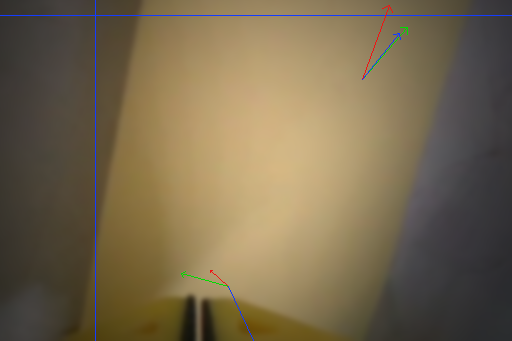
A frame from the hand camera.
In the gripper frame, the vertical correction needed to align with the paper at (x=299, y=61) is 0.033m up.
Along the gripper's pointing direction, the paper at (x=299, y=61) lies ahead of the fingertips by 0.039m.
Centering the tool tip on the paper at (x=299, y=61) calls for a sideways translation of 0.021m to the right.
